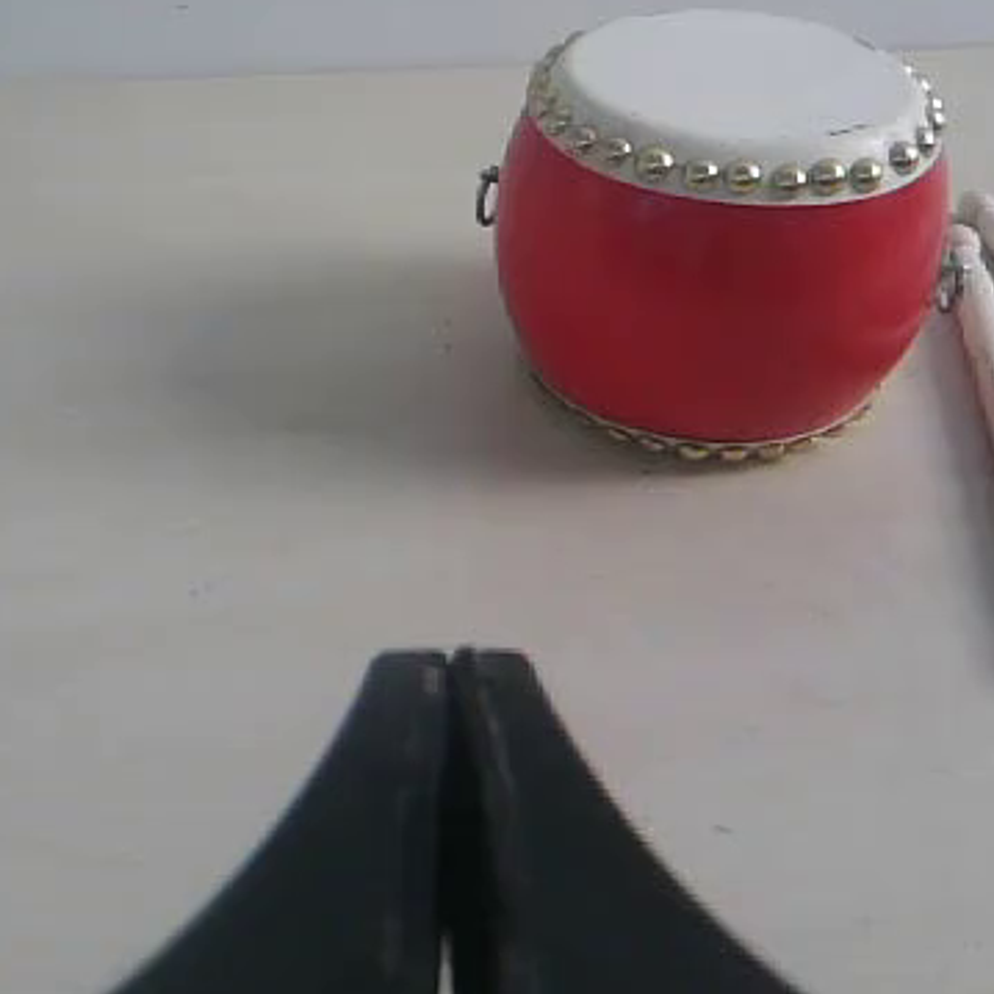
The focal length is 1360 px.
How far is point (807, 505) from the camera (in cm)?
40.9
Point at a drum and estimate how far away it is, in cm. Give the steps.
Position in the image: (715, 200)
Edge pixels: (497, 235), (945, 235)
Span in the image = 945 - 497 = 448 px
Physical span: about 13.2 cm
Distance from the camera = focal length * physical span / span in the image = 1360 * 13.2 / 448 = 40.1 cm
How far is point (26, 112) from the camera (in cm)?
62.3
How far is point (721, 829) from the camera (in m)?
0.315
